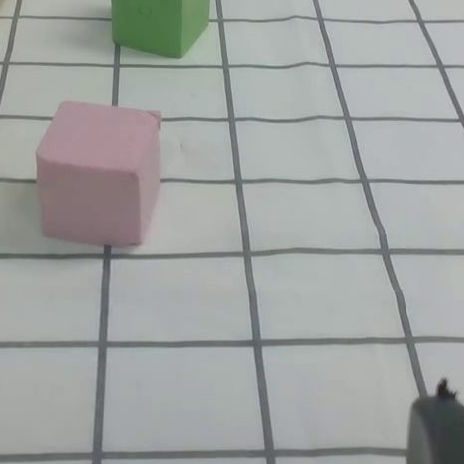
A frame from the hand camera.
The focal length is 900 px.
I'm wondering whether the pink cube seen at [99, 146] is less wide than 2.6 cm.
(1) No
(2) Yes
1

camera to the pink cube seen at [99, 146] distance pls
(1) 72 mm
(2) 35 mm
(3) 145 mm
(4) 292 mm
4

